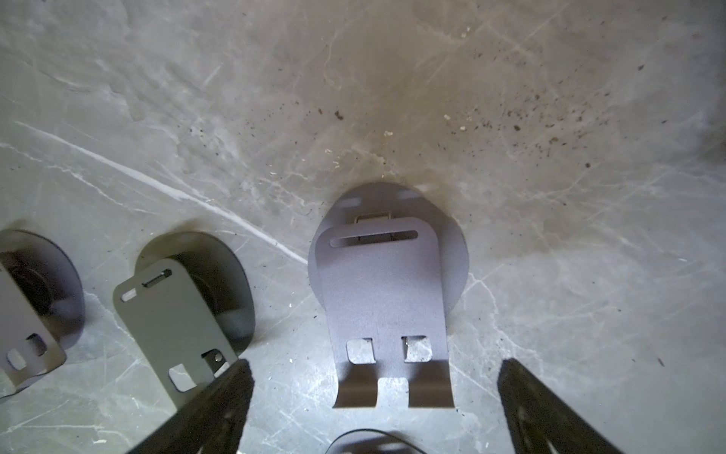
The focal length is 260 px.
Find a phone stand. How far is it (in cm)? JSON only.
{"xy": [382, 294], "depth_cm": 12.3}
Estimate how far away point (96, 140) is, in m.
0.15
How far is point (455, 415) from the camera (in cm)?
14.9
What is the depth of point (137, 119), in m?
0.15
